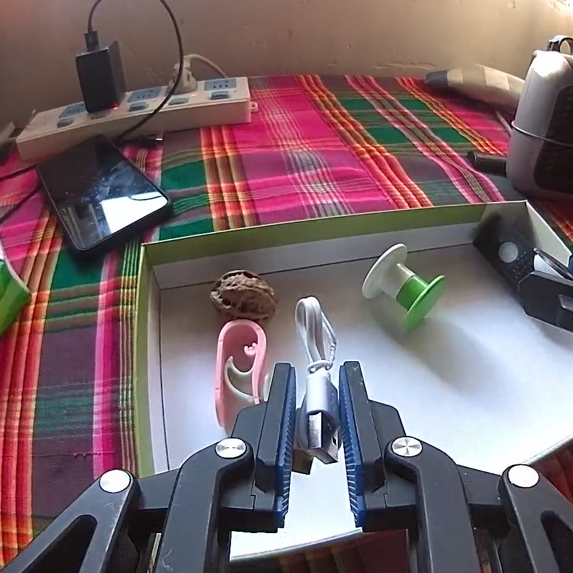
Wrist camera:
(1) To put the walnut at column 244, row 295 where the power strip at column 132, row 112 is, should it go right or left in the photo?
Solution: left
(2) Vertically in the image, from the pink clip at column 239, row 370 to the phone at column 104, row 195: up or down?
Solution: up
(3) To get to the pink clip at column 239, row 370, does the power strip at column 132, row 112 need to travel up or down in the frame?
Solution: down
(4) Locate the phone at column 104, row 195 first; is the pink clip at column 239, row 370 on its left or right side in the image?
Solution: right
(5) Can you confirm whether the walnut at column 244, row 295 is narrower than 1 centimeter?
Solution: no
(6) Seen from the camera, does the phone at column 104, row 195 appear farther or closer than the pink clip at column 239, row 370?
Solution: farther
(7) Would getting the walnut at column 244, row 295 to the power strip at column 132, row 112 involve moving it closer to the camera or farther from the camera?
Solution: farther
